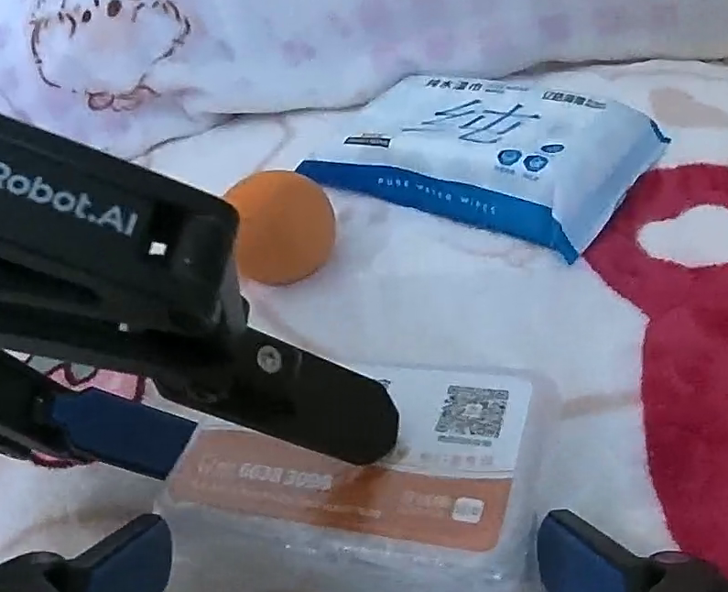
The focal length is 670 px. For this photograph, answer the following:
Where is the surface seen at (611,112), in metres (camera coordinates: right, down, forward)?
(0.092, -0.070, 0.237)

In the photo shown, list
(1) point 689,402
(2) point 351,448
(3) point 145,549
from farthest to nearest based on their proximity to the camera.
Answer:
(1) point 689,402
(2) point 351,448
(3) point 145,549

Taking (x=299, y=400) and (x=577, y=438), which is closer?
(x=299, y=400)

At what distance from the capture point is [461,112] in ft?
0.858

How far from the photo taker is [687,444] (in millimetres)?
149

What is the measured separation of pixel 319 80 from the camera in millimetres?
315

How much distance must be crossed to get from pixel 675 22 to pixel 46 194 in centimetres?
28.5

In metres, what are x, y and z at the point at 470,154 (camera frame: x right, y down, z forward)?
(0.036, -0.048, 0.228)

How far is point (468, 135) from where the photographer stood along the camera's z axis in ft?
0.786

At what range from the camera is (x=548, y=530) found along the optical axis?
0.123 metres

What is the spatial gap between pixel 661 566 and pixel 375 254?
16.1cm

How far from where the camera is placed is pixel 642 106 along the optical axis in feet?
0.851

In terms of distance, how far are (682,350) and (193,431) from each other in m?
0.134

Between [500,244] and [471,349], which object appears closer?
[471,349]

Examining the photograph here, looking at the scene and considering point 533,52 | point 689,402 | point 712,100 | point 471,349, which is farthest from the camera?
point 533,52

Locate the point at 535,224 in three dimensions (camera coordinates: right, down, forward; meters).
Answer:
(0.054, -0.023, 0.213)

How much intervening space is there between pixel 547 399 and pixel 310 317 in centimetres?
10.4

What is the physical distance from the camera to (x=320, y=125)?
0.312m

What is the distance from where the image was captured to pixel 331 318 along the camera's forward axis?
21.8 centimetres

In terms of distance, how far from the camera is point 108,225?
84 mm

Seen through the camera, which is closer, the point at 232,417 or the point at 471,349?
the point at 232,417

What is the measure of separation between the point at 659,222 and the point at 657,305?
0.040 metres

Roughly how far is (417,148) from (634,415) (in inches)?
4.94
